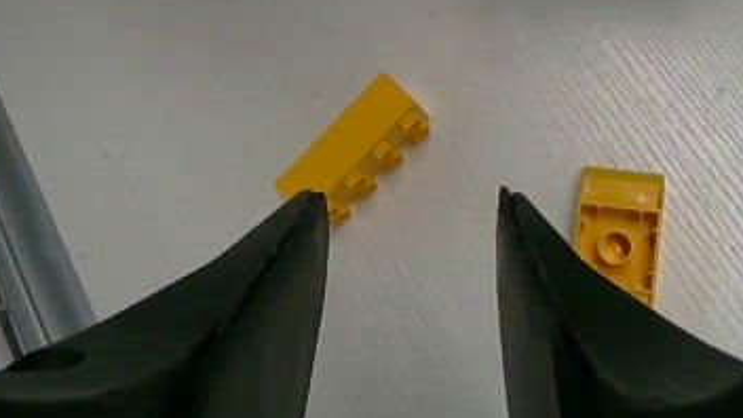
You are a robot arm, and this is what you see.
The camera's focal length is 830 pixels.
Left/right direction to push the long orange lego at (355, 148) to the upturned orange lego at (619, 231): right.
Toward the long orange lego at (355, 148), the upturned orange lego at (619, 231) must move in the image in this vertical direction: up.
